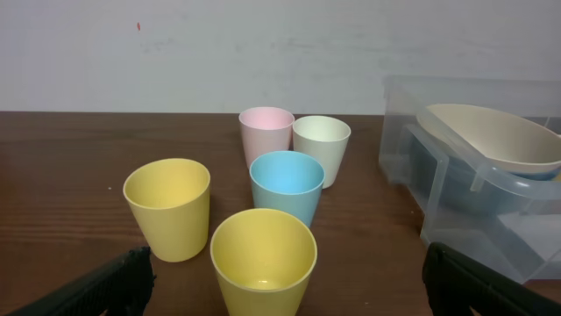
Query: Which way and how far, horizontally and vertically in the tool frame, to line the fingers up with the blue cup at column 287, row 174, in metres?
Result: 0.005 metres to the right; 0.085 metres down.
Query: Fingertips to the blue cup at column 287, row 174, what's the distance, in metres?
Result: About 0.228 metres.
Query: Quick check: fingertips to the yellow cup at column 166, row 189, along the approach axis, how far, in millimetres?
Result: About 178 millimetres.
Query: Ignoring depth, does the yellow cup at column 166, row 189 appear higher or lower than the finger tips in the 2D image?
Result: Higher.
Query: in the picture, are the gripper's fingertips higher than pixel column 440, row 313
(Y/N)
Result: Y.
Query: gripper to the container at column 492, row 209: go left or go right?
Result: Right.
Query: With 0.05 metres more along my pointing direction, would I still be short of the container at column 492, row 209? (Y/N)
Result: Y.
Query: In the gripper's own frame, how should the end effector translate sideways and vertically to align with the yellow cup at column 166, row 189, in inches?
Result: 4.7 inches to the left; 3.3 inches down.
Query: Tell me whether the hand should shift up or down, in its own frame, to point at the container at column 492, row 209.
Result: Down.
